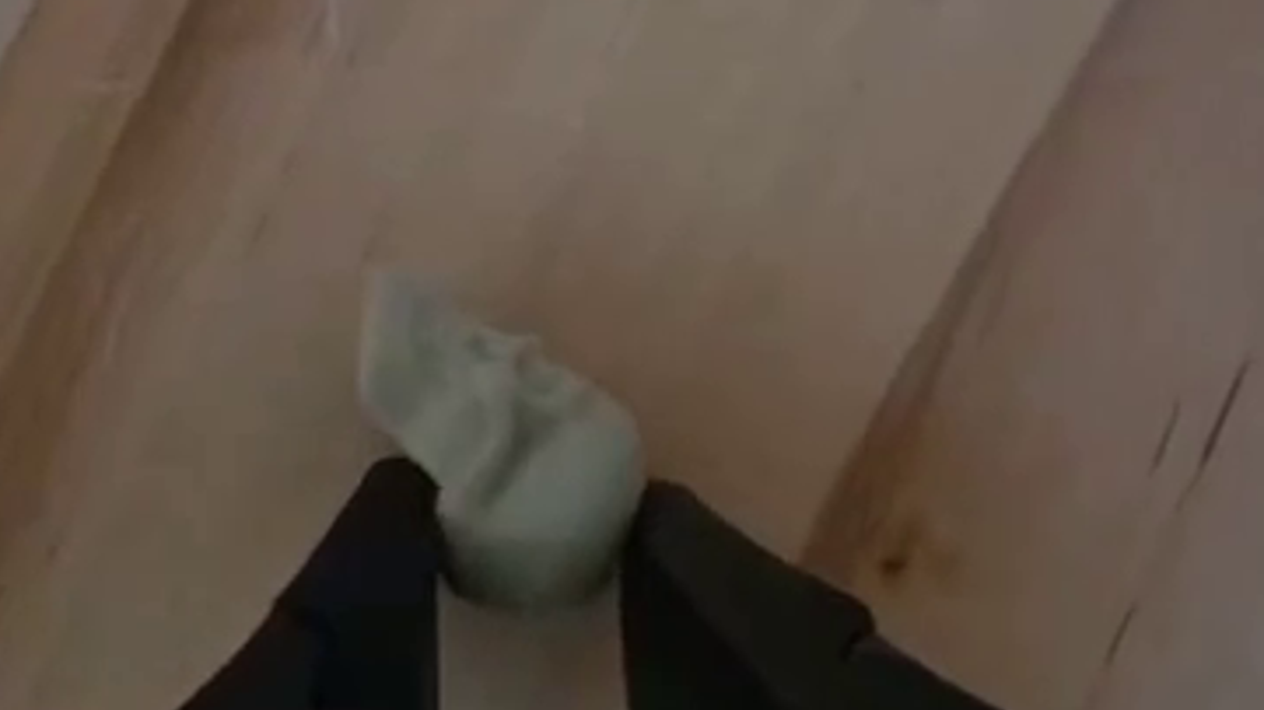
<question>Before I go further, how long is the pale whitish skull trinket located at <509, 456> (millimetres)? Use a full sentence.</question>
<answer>At its longest, the pale whitish skull trinket located at <509, 456> measures roughly 33 millimetres.</answer>
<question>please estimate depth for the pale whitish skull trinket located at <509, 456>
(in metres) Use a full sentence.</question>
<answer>The pale whitish skull trinket located at <509, 456> has a depth from the camera of 0.10 metres.</answer>
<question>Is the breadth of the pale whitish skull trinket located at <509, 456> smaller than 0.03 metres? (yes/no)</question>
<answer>yes</answer>
